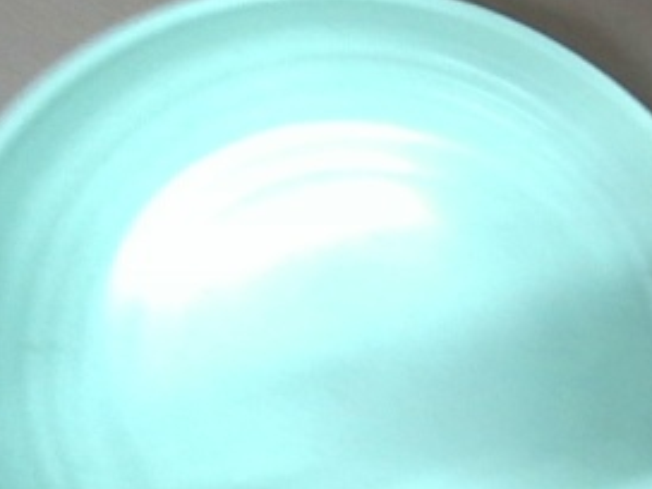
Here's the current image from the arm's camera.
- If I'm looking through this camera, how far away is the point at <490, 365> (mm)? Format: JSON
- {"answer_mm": 223}
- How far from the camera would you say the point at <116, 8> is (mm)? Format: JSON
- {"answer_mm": 231}
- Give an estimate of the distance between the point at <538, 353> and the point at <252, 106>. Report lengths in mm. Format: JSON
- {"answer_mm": 88}
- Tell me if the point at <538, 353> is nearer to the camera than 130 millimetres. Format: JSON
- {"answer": false}
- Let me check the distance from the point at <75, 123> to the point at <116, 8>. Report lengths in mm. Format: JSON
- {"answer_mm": 31}
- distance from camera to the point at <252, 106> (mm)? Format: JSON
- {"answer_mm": 218}
